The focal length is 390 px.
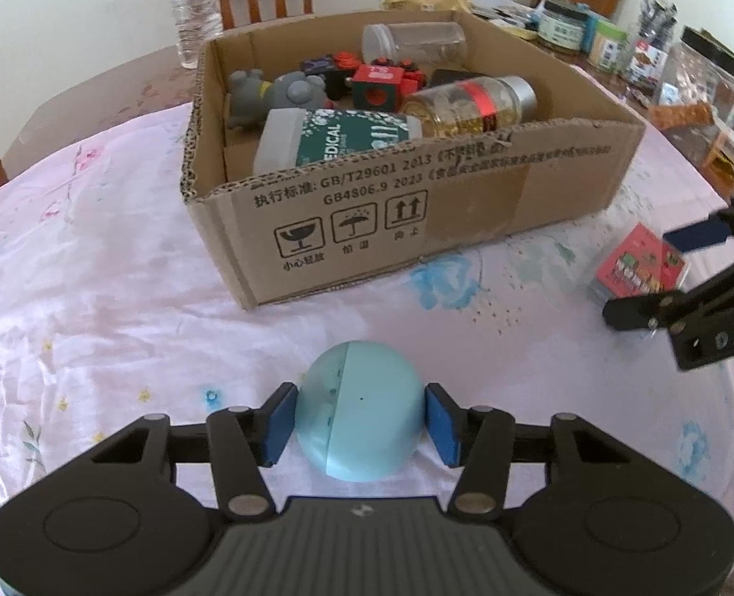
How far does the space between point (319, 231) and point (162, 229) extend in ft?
0.419

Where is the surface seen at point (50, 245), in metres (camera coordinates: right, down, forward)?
(-0.235, -0.040, 0.214)

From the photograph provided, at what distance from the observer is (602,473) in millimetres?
61

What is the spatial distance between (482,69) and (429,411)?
32.2 cm

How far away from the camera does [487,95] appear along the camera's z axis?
0.666ft

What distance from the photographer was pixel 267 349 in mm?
176

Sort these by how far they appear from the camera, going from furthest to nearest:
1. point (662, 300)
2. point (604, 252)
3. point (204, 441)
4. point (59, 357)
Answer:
point (604, 252), point (59, 357), point (662, 300), point (204, 441)

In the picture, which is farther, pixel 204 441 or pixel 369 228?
pixel 369 228

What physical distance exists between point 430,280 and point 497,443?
12.5cm

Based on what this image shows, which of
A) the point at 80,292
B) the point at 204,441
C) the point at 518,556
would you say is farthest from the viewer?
the point at 80,292

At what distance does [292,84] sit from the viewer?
0.707 ft

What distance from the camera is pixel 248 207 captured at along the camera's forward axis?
133mm

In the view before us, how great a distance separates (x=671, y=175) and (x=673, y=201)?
47mm

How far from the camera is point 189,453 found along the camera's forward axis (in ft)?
0.296

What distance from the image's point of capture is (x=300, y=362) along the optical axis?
173mm

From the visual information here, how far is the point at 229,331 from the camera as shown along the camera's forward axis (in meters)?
0.180

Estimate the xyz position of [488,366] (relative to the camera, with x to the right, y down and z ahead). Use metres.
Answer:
(0.056, 0.032, 0.171)

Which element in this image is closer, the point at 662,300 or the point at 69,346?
the point at 662,300

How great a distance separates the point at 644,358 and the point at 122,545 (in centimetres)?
23.0

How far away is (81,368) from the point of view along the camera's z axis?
0.163 m

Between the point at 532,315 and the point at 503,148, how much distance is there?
8.6 cm

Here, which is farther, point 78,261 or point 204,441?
point 78,261

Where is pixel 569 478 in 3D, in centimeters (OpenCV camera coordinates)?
(3.9, 3.5, 6.1)
